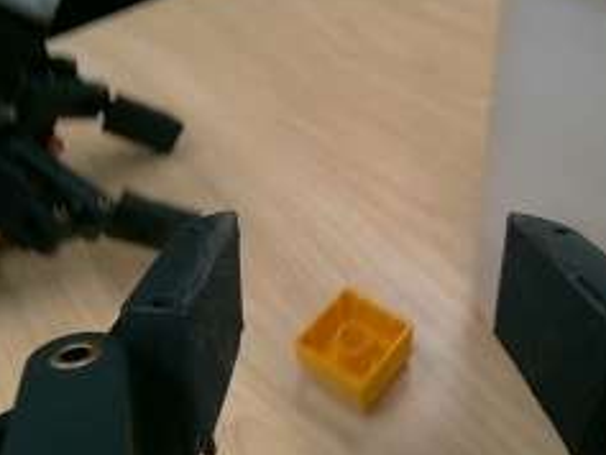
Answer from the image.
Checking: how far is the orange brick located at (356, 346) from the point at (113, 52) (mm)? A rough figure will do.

325

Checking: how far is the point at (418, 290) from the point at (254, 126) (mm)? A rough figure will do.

153

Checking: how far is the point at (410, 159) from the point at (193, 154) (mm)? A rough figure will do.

124

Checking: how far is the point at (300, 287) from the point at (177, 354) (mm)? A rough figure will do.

174

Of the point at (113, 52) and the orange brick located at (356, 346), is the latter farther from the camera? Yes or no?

No

